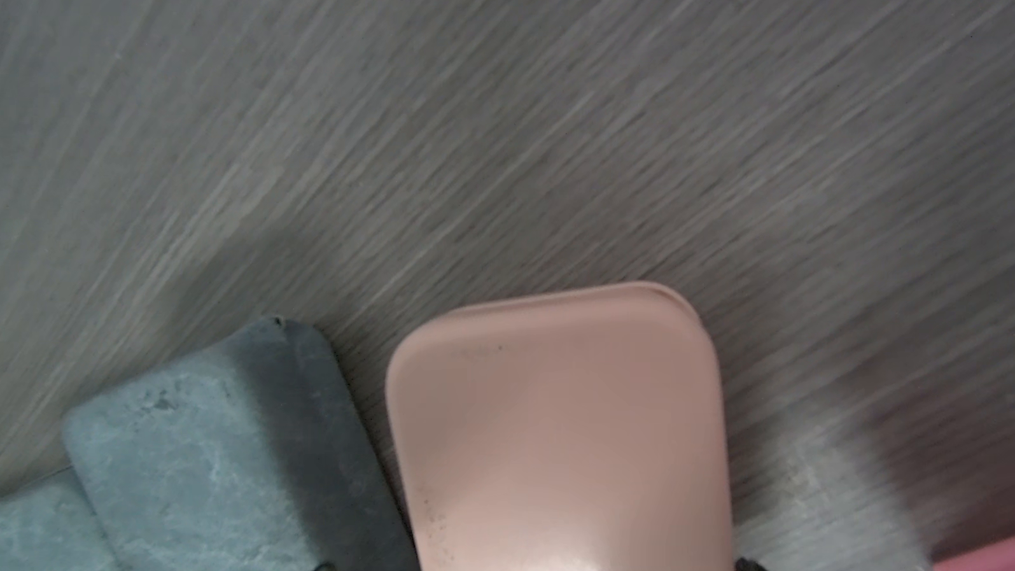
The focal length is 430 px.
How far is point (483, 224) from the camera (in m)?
0.108
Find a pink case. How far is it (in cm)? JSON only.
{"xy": [553, 401], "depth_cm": 8.2}
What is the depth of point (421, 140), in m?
0.108
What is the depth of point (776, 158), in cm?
9.1
